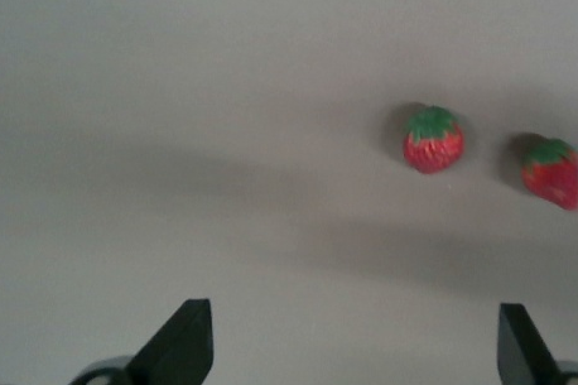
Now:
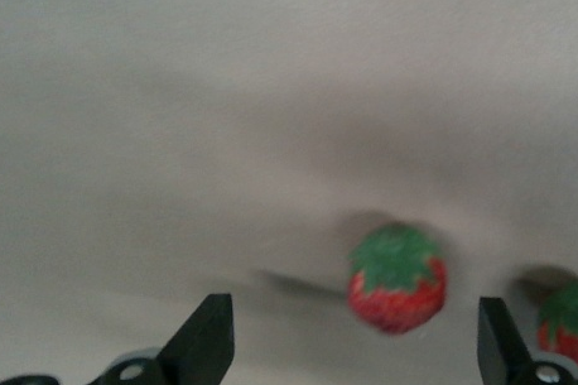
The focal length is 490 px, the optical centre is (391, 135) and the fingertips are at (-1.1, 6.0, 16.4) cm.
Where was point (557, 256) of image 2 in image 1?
[531, 124]
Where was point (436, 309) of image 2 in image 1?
[457, 156]
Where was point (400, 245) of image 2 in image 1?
[433, 114]
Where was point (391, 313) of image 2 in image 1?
[431, 155]
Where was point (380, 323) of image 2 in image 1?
[424, 163]
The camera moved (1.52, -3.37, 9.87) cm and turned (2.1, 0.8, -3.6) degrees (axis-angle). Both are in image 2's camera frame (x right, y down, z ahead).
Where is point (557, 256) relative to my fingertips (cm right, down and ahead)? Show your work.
Match in image 1: (531, 124)
Lens distortion: small
Without the rotation = (531, 124) rotated by (-2.1, -0.8, 3.6) degrees = (524, 151)
Shift in y = 151 - 256 = -105 px
Pixels from centre = 151 - 135 = 16 px
Depth = (focal length × move down - pixels from centre × move ahead) / shift = (490 × (-3.37) - 16 × 9.87) / (-105) = (-1651.3 - 157.92) / (-105) = -1809.22 / (-105) = 17.2 cm
Right of the camera = (x - centre x) × depth / focal length = (557 - 391) × 17.2 / 490 = 5.8 cm
Down from the camera = (y - centre y) × depth / focal length = (256 - 135) × 17.2 / 490 = 4.2 cm
From the fingertips = (right, down, depth) - fingertips = (5.8, 4.2, 17.2) - (-1.1, 6.0, 16.4) = (6.9, -1.8, 0.8) cm
Between the fingers? no
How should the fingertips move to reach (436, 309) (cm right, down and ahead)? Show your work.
Match in image 1: (457, 156)
Lens distortion: small
Without the rotation = (457, 156) rotated by (-2.1, -0.8, 3.6) degrees = (448, 178)
Shift in y = 178 - 309 = -131 px
Pixels from centre = 178 - 135 = 43 px
Depth = (focal length × move down - pixels from centre × move ahead) / shift = (490 × (-3.37) - 43 × 9.87) / (-131) = (-1651.3 - 424.41) / (-131) = -2075.71 / (-131) = 15.8 cm
Right of the camera = (x - centre x) × depth / focal length = (436 - 391) × 15.8 / 490 = 1.5 cm
Down from the camera = (y - centre y) × depth / focal length = (309 - 135) × 15.8 / 490 = 5.6 cm
From the fingertips = (right, down, depth) - fingertips = (1.5, 5.6, 15.8) - (-1.1, 6.0, 16.4) = (2.6, -0.4, -0.6) cm
Between the fingers? maybe
